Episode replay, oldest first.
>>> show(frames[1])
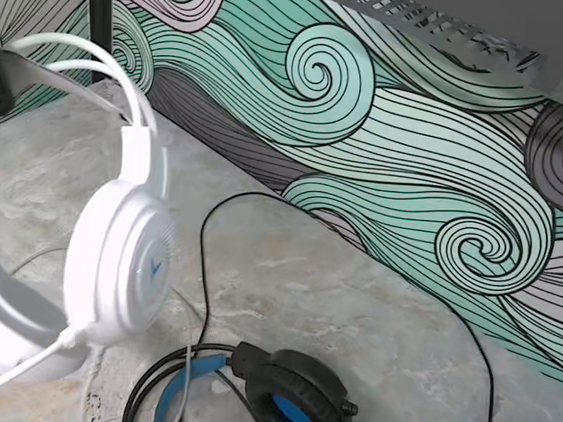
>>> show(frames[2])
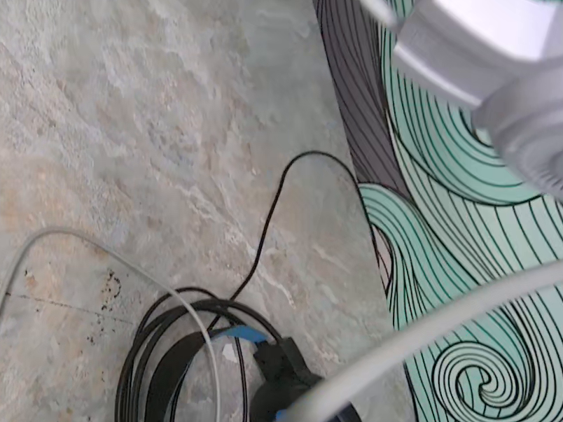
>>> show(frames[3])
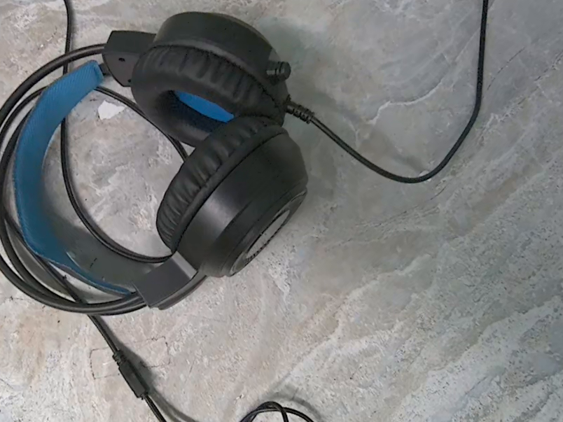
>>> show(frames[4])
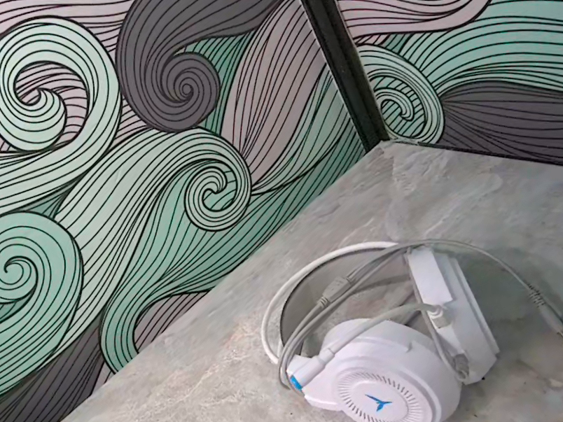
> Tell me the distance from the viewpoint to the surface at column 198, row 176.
69.0 cm
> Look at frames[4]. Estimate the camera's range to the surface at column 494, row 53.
58.2 cm
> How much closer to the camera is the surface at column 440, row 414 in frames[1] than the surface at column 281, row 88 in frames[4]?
14.4 cm
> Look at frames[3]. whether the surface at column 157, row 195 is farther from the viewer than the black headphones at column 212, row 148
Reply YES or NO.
YES
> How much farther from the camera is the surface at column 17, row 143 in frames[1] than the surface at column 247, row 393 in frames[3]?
39.0 cm
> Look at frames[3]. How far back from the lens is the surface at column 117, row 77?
33.9 cm
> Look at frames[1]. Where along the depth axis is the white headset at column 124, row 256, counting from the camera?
24.8 cm
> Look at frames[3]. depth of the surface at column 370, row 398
33.7 cm
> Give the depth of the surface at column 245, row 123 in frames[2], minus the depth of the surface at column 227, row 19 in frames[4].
-11.6 cm
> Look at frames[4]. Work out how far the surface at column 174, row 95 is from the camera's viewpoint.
64.6 cm
